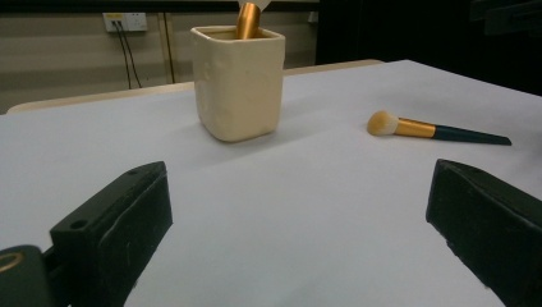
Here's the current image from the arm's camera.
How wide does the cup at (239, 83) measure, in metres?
0.095

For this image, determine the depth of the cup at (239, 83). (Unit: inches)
10.7

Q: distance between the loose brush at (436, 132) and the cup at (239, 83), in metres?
0.244

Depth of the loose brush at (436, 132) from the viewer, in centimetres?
33.5

